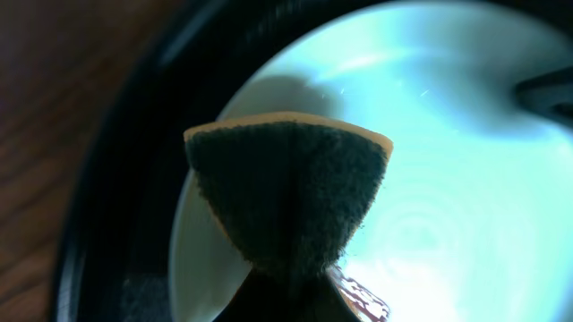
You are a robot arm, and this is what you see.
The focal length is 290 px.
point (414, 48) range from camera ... 10.9 cm
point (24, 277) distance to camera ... 10.9 cm
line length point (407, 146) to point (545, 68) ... 5.6 cm
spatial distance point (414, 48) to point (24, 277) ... 17.2 cm
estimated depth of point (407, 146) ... 11.8 cm
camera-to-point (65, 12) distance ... 10.5 cm
